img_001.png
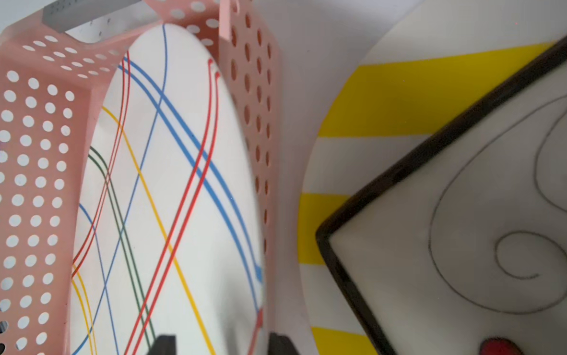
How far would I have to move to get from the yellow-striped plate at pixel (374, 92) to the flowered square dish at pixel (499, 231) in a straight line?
8.0 centimeters
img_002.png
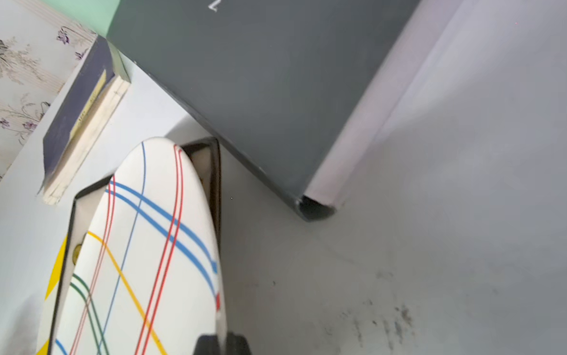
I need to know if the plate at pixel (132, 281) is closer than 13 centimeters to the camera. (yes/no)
No
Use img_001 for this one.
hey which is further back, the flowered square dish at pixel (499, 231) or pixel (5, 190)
Pixel (5, 190)
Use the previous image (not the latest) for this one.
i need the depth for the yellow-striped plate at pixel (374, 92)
18.1 centimeters
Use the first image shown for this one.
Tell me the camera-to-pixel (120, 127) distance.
17.3 centimeters
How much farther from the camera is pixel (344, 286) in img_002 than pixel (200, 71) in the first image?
4.0 centimeters
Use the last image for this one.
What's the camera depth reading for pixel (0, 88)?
45.0 centimeters
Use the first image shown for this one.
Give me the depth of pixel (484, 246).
16.5 centimeters
